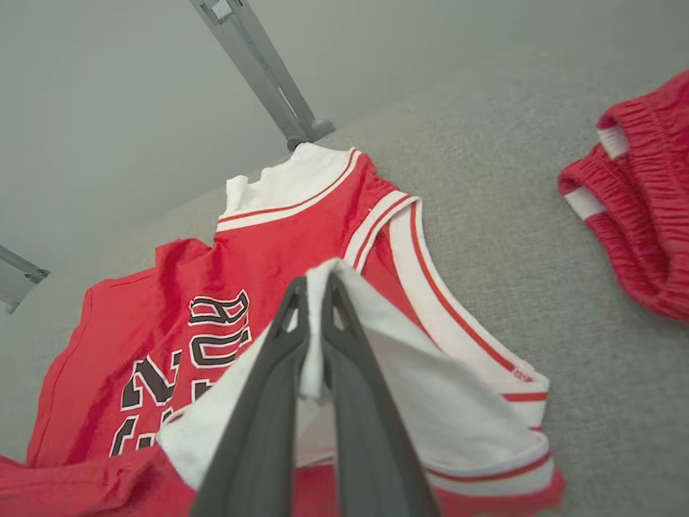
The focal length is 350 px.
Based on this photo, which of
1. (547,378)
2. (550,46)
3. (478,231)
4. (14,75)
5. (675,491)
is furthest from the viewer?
(14,75)

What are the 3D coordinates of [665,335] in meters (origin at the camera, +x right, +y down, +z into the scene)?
(0.133, 0.032, 0.157)

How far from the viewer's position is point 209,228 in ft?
1.20

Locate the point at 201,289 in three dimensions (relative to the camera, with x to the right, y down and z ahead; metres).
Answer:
(-0.122, 0.027, 0.288)

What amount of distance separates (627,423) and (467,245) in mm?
108

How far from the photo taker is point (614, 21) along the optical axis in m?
0.29

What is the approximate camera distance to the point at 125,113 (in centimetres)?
58.7

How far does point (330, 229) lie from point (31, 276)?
112.9 centimetres

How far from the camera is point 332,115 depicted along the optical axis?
0.64m

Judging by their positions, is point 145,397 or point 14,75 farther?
point 14,75

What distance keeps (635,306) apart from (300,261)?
0.19 meters

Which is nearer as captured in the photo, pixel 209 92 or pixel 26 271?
pixel 209 92

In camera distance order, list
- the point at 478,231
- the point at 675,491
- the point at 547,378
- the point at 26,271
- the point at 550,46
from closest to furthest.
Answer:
the point at 675,491 < the point at 547,378 < the point at 478,231 < the point at 550,46 < the point at 26,271

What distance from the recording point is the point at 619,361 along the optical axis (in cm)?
15.9

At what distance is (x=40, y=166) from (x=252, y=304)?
72.7 cm

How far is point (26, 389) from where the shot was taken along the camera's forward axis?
1.182 feet

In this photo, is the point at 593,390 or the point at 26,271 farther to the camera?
the point at 26,271

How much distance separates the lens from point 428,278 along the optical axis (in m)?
0.21

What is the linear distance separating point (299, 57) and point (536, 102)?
414 millimetres

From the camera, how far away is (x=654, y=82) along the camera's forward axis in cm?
23.5

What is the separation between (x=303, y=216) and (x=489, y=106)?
0.17m

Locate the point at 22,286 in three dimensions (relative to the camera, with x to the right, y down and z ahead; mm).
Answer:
(-953, 83, 919)

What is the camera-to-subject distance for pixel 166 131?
62.5 centimetres
